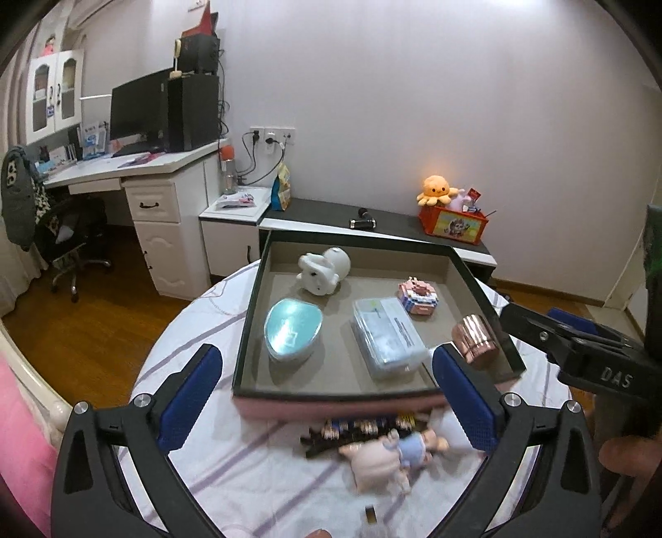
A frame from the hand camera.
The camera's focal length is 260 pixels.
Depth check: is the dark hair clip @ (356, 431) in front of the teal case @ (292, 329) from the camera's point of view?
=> Yes.
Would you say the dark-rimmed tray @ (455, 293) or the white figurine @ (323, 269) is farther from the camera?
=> The dark-rimmed tray.
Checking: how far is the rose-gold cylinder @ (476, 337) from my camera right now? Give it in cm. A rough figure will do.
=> Roughly 24 cm.
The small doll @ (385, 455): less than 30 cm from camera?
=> Yes.
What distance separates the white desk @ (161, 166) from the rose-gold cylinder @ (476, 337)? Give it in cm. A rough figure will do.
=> Roughly 107 cm.
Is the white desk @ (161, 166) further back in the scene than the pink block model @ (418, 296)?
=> Yes.
